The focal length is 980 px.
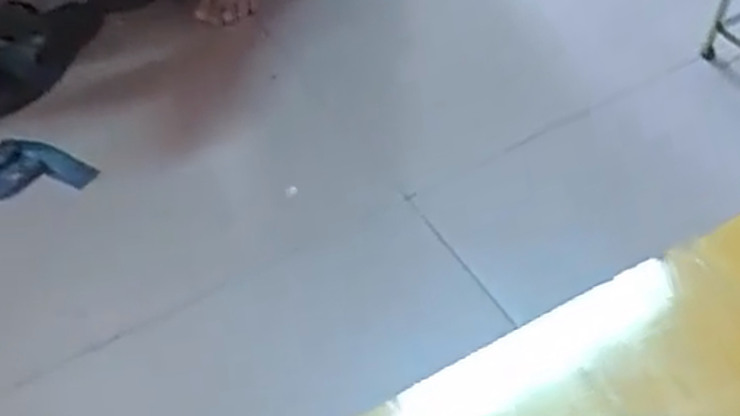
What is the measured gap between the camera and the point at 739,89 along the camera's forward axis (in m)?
1.44

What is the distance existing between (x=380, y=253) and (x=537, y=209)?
335mm

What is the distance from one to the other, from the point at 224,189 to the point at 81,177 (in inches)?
7.91

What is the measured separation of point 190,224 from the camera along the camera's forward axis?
4.424 feet

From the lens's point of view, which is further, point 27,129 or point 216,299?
point 27,129

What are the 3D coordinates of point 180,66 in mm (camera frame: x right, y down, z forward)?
(-287, -215, 1515)

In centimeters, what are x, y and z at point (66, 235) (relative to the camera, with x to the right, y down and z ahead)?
(-40.0, 3.7, 132.2)

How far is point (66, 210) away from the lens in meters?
1.35

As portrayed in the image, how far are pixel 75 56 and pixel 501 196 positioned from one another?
2.322ft

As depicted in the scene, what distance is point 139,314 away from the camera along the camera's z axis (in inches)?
47.69

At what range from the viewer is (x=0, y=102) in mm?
1617

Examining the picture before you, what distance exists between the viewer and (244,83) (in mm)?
1588

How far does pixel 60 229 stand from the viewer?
133.4 cm

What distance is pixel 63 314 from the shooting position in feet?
4.02

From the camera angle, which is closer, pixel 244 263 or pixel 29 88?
pixel 244 263

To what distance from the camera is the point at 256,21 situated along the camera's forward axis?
158.0 cm

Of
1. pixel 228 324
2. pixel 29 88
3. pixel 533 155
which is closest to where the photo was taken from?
pixel 228 324

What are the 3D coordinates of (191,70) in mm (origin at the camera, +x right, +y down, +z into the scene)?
(-270, -209, 1516)

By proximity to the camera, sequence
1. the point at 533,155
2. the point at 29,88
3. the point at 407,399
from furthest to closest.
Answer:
the point at 29,88 > the point at 533,155 > the point at 407,399

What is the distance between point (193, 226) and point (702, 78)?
76.6 centimetres

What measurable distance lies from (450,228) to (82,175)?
0.54m

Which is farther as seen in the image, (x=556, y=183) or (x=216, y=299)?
(x=556, y=183)

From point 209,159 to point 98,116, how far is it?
27.1cm
